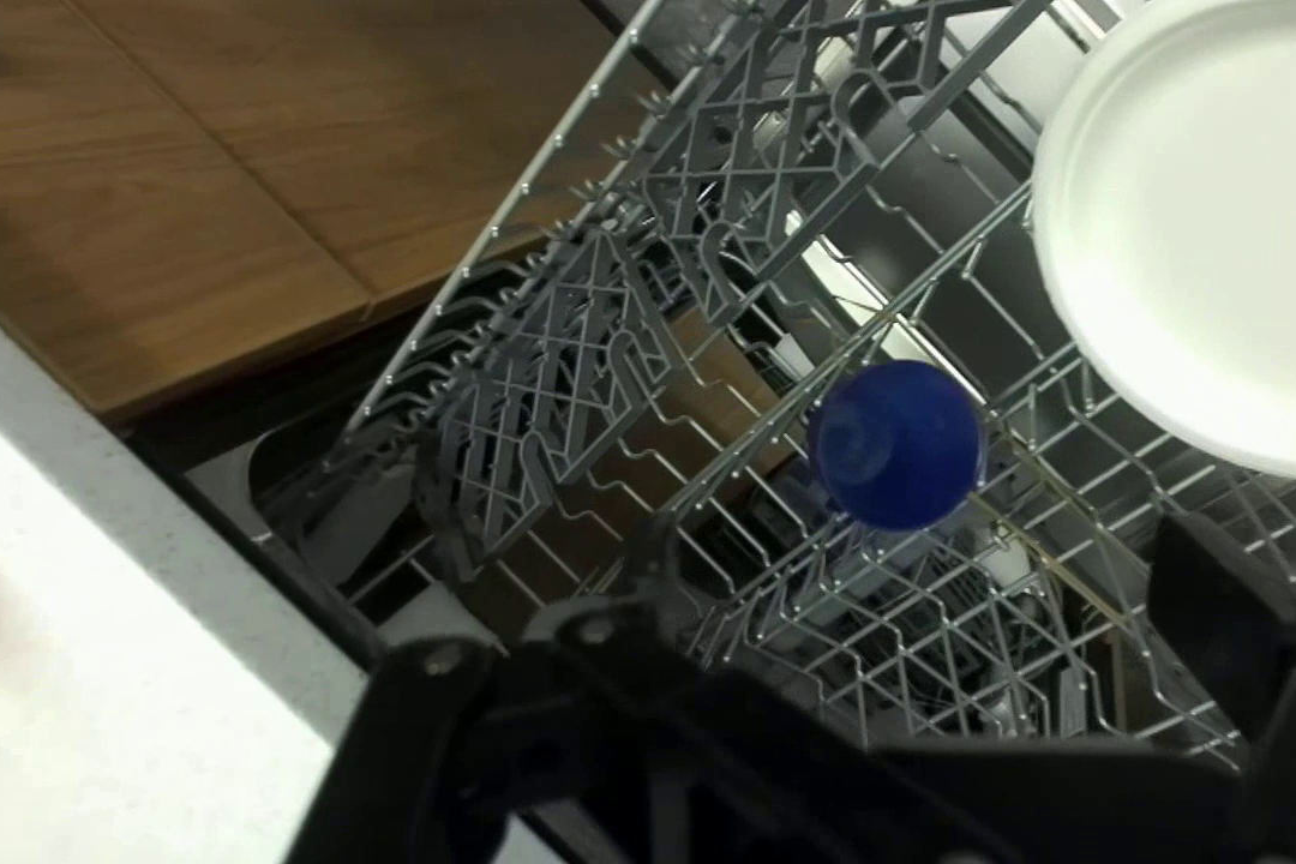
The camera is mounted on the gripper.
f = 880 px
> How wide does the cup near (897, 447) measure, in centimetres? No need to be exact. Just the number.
8
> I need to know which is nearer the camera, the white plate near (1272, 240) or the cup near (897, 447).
white plate
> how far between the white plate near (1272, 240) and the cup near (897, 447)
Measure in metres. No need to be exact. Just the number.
0.17
